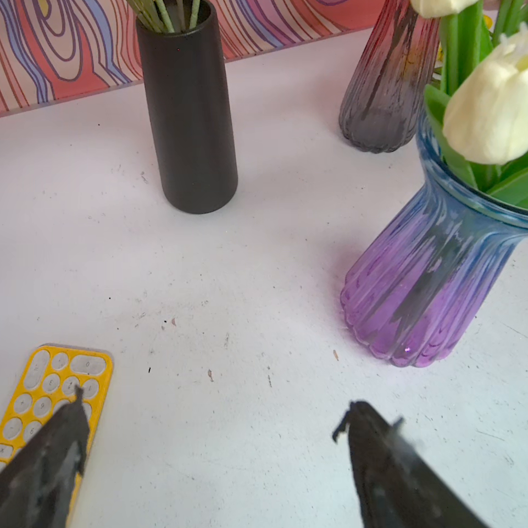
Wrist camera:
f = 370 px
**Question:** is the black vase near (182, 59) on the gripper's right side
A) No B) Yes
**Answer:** A

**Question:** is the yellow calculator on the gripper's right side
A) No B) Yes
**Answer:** A

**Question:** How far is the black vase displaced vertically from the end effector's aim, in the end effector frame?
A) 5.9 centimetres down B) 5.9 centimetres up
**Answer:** B

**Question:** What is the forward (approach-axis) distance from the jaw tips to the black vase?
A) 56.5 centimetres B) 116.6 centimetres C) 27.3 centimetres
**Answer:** C

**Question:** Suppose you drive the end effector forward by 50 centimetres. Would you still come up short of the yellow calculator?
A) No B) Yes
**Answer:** A

